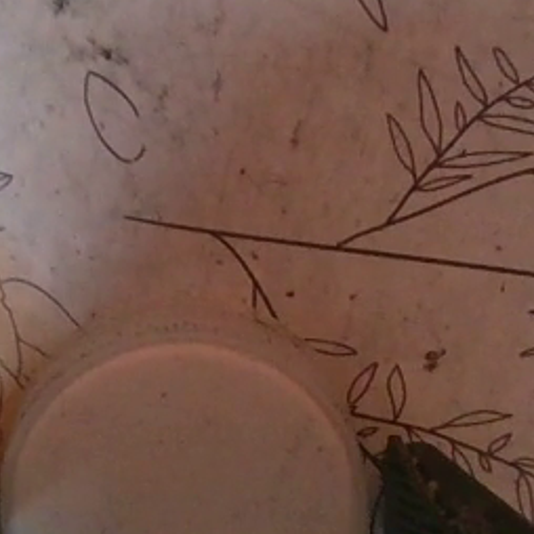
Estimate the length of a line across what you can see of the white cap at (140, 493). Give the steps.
True size ≈ 4.0 cm
Endpoints: (1, 500), (371, 482)
Size in pixels = sqrt((371 - 1)^2 + (500 - 482)^2) = 370 px
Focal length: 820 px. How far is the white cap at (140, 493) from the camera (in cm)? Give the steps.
Distance from the camera = focal length * true size / size in pixels = 820 * 4.0 / 370 = 8.9 cm
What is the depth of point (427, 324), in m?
0.094
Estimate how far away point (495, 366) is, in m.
0.094
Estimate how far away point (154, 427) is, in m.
0.085
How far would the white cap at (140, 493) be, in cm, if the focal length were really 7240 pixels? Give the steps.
Distance from the camera = focal length * true size / size in pixels = 7240 * 4.0 / 370 = 78.3 cm
